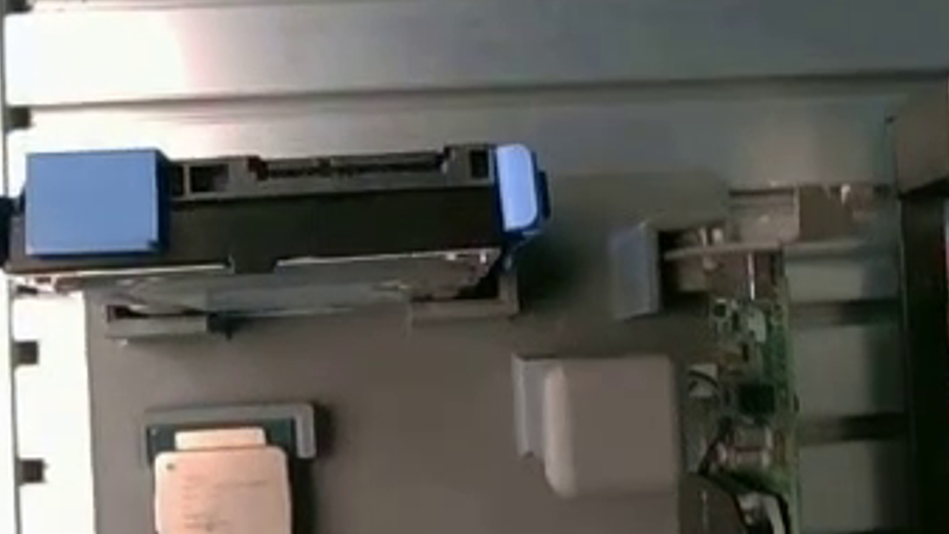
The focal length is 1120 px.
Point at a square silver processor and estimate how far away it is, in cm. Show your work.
Pixel: (221, 481)
Opposite edges: (155, 511), (288, 504)
Size in pixels = √((288 - 155)² + (511 - 504)²) = 133 px
Physical size ≈ 4.2 cm
Distance from the camera = focal length × physical size / size in pixels = 1120 × 4.2 / 133 = 35.4 cm
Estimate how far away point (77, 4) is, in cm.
38.3
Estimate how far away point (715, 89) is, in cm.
38.9
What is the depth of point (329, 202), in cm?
22.4
